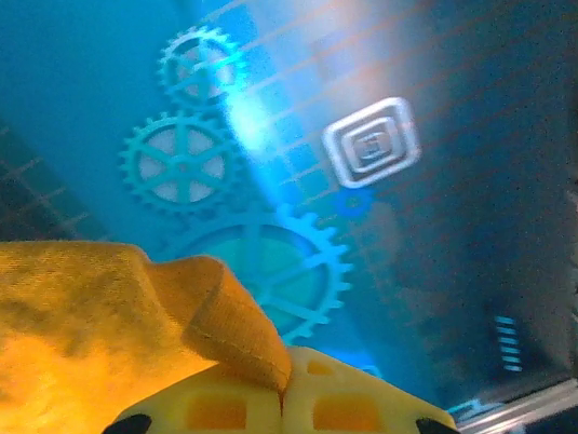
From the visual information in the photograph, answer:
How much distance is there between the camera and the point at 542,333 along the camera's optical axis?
2.433 feet

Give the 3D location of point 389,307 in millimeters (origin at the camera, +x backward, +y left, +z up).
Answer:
(-629, -149, -134)

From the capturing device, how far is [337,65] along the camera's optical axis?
1.313 feet

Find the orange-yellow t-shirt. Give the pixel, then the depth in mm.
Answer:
(222, 314), 83 mm

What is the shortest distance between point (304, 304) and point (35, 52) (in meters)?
0.433

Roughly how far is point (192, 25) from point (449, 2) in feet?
0.762

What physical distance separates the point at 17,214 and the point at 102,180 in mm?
97

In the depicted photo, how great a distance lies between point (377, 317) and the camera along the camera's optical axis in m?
0.640

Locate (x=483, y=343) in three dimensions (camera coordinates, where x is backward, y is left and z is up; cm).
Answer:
(-73.1, -33.5, -21.9)

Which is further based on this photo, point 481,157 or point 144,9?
point 481,157

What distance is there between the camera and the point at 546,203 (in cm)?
55.7

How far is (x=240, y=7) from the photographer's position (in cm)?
35.4

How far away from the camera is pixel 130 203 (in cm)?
44.7

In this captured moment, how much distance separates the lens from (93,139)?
1.309 ft

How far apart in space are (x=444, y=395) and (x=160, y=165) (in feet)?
2.297

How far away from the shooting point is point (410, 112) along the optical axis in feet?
1.456

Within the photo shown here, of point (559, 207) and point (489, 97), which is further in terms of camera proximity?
point (559, 207)

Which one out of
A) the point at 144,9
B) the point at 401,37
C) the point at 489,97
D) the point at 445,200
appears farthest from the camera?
the point at 445,200
